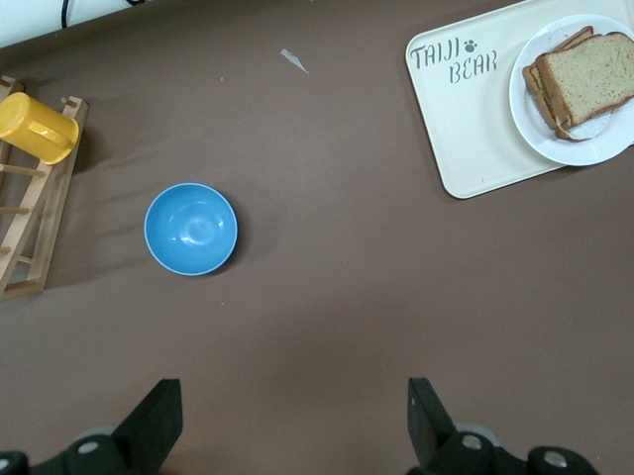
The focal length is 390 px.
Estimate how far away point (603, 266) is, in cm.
62.5
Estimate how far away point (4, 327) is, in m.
0.614
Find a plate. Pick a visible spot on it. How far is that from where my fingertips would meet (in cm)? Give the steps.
Where the fingertips would meet: pixel (296, 386), depth ≈ 16.4 cm
Plate: pixel (190, 228), depth ≈ 59.8 cm
Ahead = object depth − fingertip depth = 59.8 − 16.4 = 43.4 cm
Right of the fingertips ≈ -19.1 cm
Down from the fingertips ≈ -8.4 cm
Straight-line distance = √(ahead² + right² + down²) = √(43.4² + (-19.1)² + (-8.4)²) = 48.2 cm
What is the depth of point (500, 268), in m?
0.623
